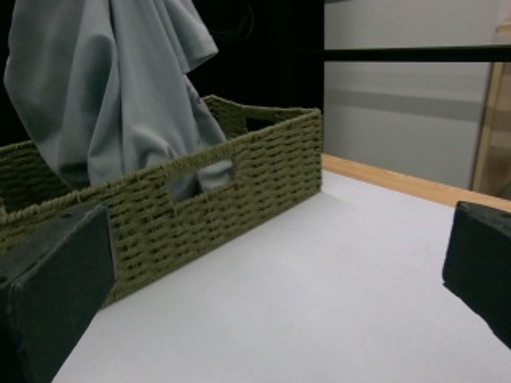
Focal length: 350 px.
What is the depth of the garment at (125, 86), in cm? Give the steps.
Physical span: about 17.8 cm
Edges: (10, 97), (189, 81)
Span in pixels = sqrt((189 - 10)^2 + (97 - 81)^2) = 180 px
Distance = focal length * physical span / span in pixels = 350 * 17.8 / 180 = 34.6 cm
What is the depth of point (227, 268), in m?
0.370
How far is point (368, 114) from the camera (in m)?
1.632
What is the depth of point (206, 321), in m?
0.306
